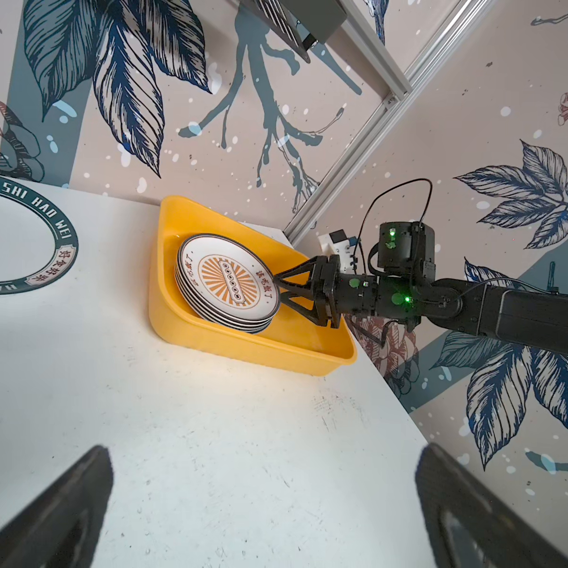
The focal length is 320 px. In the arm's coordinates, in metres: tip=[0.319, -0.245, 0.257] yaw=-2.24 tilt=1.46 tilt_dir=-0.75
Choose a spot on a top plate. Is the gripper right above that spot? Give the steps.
Top plate: at (228, 275)
Going straight down, the gripper lands: below the picture
Offset right in the picture ≈ 0.073 m
Offset up in the picture ≈ 0.390 m
Picture right, in the arm's axes = (cos(yaw), sin(yaw)) = (cos(-2.24), sin(-2.24)) = (-0.620, -0.784)
Picture up, in the arm's axes = (-sin(yaw), cos(yaw)) = (0.784, -0.620)
Move = offset right × picture right + offset up × picture up = 0.073 × (-0.620, -0.784) + 0.390 × (0.784, -0.620) = (0.261, -0.299) m
New position = tip + move = (0.319, -0.245) + (0.261, -0.299) = (0.580, -0.544) m
Distance to move = √(0.261² + (-0.299)²) = 0.397 m
Lined up (within 0.02 m)? 0.397 ≥ 0.02, so no
